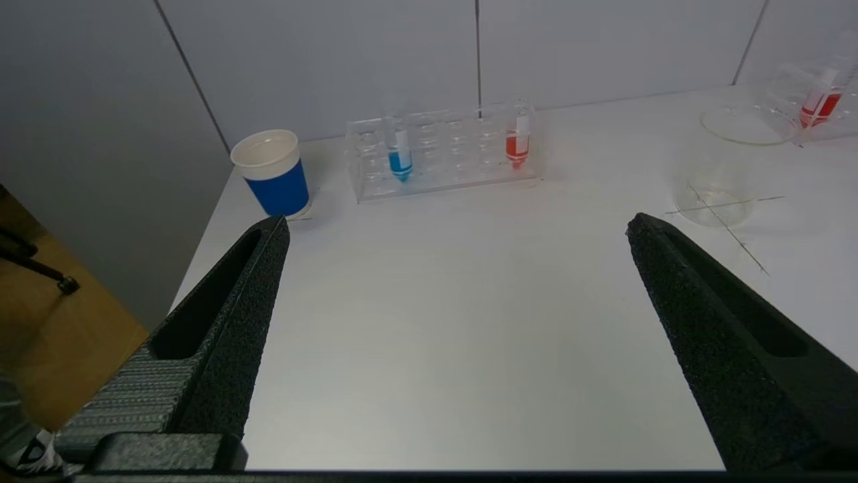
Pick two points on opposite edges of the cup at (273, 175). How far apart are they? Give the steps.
True size ≈ 6.5 cm
Opposite edges: (246, 181), (303, 170)
Size in the image = sqrt((303 - 246)^2 + (181 - 170)^2) = 58 px
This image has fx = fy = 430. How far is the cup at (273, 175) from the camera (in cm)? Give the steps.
Distance = focal length * true size / size in the image = 430 * 6.5 / 58 = 48.2 cm
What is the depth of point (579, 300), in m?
0.40
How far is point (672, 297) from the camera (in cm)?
9.6
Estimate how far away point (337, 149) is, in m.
0.64
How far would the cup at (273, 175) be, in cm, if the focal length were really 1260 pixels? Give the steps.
Distance = focal length * true size / size in the image = 1260 * 6.5 / 58 = 141.2 cm
